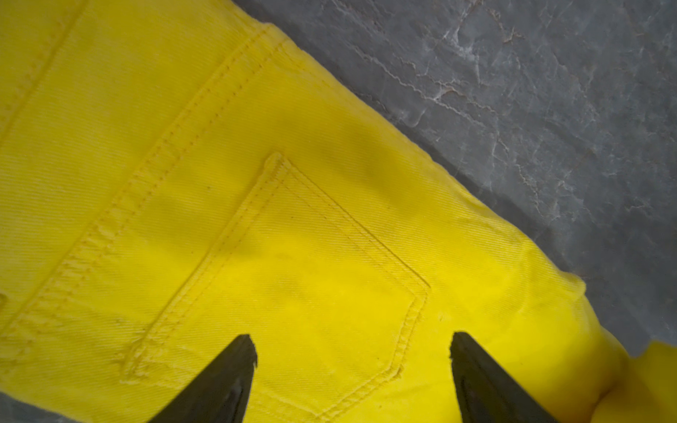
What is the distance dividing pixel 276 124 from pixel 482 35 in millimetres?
134

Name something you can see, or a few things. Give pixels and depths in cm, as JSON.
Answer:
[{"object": "back pocket", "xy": [296, 283], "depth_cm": 13.8}]

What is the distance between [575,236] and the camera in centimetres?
19.8

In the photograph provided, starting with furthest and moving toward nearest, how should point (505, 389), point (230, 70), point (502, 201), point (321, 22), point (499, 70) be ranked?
1. point (502, 201)
2. point (499, 70)
3. point (321, 22)
4. point (230, 70)
5. point (505, 389)

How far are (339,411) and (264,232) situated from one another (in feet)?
0.41

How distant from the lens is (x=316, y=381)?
154 millimetres

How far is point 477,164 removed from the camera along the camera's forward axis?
0.536 ft

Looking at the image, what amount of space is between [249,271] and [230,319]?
0.03 metres

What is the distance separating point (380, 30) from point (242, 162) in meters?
0.10

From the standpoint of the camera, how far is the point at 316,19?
0.12 m

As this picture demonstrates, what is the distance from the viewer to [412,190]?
0.434 feet

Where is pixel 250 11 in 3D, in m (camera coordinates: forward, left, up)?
(0.119, 0.042, 0.091)

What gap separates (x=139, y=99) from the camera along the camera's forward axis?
0.324 ft

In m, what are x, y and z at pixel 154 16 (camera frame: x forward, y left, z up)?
(0.091, 0.067, 0.067)

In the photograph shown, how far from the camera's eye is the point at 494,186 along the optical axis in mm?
170

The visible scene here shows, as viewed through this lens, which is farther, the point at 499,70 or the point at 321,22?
the point at 499,70

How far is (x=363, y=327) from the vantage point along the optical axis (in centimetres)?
15.0

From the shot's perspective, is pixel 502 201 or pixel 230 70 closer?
pixel 230 70
